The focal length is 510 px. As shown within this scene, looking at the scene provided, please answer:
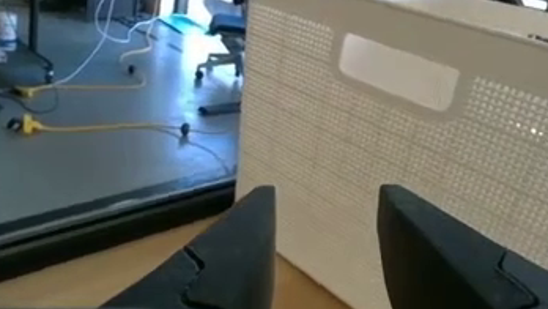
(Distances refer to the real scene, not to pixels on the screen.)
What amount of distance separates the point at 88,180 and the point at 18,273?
188.2 centimetres

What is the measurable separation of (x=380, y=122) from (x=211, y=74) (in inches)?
140.89

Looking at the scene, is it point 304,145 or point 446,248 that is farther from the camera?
point 304,145

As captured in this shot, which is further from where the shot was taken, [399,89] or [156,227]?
[156,227]

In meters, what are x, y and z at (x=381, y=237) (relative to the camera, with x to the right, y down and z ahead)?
(0.021, 0.016, 0.102)

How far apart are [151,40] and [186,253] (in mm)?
4515

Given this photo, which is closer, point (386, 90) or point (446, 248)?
point (446, 248)

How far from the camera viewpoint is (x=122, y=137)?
2556 mm

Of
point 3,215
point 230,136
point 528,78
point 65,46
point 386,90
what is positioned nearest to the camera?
point 528,78

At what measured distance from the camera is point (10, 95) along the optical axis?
2.761m

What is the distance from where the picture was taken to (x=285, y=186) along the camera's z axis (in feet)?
1.245

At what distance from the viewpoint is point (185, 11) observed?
4.972 meters

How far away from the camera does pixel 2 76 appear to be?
9.068 ft

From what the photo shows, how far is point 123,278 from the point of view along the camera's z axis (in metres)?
0.354

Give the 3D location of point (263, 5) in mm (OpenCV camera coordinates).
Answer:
(-7, -107, 358)

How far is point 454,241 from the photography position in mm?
77

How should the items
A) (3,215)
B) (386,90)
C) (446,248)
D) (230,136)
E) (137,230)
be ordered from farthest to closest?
(230,136)
(3,215)
(137,230)
(386,90)
(446,248)

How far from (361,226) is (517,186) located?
0.108 metres

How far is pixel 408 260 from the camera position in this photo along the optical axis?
8.8 centimetres

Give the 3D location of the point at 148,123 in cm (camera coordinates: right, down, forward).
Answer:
(-68.5, -17.1, 278.3)

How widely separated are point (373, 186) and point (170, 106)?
2.847 m

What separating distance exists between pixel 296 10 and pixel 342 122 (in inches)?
3.21

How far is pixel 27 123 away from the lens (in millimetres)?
2397
